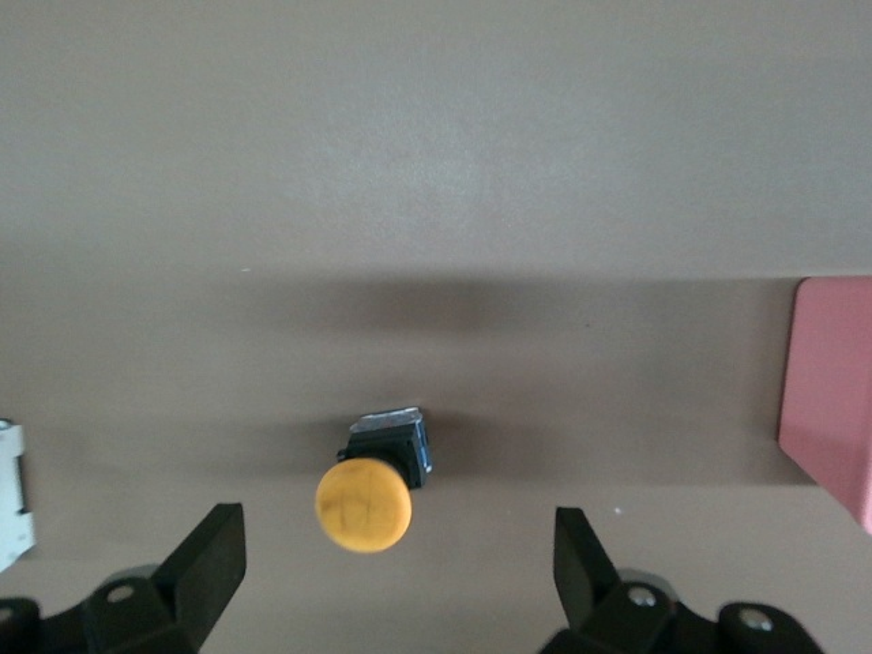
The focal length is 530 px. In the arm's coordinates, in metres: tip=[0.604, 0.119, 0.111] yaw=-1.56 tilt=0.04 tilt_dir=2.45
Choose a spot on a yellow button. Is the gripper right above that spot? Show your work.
Yellow button: at (361, 496)
Where the gripper would land: (420, 418)
Error right in the picture ≈ -0.021 m
Error up in the picture ≈ -0.013 m
Picture right, in the arm's axes = (cos(yaw), sin(yaw)) = (cos(-1.56), sin(-1.56)) = (0.011, -1.000)
Picture up, in the arm's axes = (-sin(yaw), cos(yaw)) = (1.000, 0.011)
Move = error right · picture right + error up · picture up = -0.021 · (0.011, -1.000) + (-0.013) · (1.000, 0.011) = (-0.013, 0.021) m
New position = tip + move = (0.604, 0.119) + (-0.013, 0.021) = (0.591, 0.140) m
Distance to move = √((-0.013)² + 0.021²) = 0.025 m
Lined up (within 0.02 m)? 0.025 ≥ 0.02, so no
